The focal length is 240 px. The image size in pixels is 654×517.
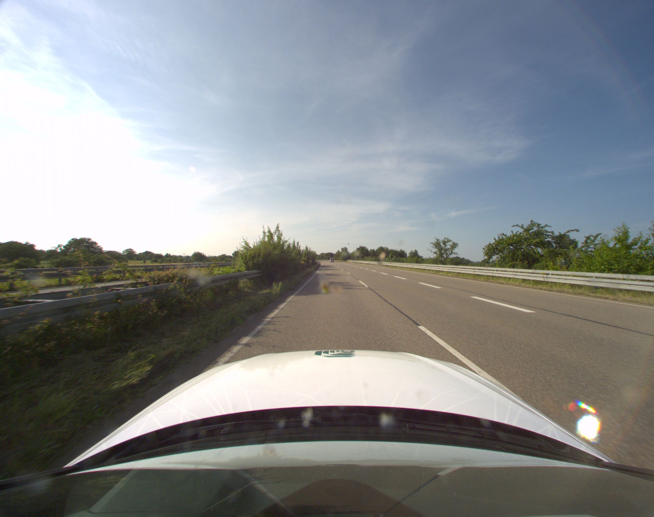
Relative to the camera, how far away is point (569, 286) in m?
11.0

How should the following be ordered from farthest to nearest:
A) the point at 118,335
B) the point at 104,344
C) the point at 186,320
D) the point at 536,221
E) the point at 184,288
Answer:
1. the point at 536,221
2. the point at 184,288
3. the point at 186,320
4. the point at 118,335
5. the point at 104,344

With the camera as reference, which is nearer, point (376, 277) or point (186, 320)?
point (186, 320)

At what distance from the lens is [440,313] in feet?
22.7

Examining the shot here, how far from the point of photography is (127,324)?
3.95m

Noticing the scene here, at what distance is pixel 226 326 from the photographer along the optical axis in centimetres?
523

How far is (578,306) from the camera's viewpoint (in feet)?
25.8

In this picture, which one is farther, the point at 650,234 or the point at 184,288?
the point at 650,234

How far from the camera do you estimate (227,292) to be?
27.0 feet

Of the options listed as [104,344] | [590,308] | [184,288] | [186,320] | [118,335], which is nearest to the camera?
[104,344]

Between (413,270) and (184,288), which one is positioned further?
(413,270)

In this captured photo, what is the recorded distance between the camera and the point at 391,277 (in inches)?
839

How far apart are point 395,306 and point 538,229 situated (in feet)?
104

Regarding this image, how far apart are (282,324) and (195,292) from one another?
2.23m

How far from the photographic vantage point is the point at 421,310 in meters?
7.33

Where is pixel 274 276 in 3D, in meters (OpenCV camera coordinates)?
(-3.24, 1.07, 13.79)

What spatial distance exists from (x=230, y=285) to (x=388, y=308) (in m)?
5.30

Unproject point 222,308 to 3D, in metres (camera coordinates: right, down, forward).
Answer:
(-2.98, 1.40, 6.73)

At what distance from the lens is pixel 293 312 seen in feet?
23.7

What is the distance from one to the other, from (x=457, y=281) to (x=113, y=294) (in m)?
17.3

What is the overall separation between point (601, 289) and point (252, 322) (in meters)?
13.2

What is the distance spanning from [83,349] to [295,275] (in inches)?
675

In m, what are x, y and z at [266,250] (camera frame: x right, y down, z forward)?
(-3.31, -0.32, 12.46)
